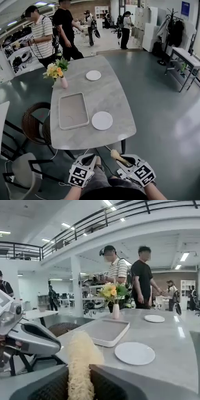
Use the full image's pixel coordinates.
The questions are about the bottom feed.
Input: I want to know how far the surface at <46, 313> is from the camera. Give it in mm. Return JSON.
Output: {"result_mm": 1235}
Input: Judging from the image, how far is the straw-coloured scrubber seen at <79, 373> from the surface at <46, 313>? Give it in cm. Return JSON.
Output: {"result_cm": 133.8}
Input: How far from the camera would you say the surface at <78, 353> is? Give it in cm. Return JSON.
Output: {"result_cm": 10.5}
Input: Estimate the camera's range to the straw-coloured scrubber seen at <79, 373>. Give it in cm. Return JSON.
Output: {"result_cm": 8.2}
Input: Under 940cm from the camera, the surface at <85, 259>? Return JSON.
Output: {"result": true}
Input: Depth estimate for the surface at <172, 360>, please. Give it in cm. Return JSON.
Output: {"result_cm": 31.3}
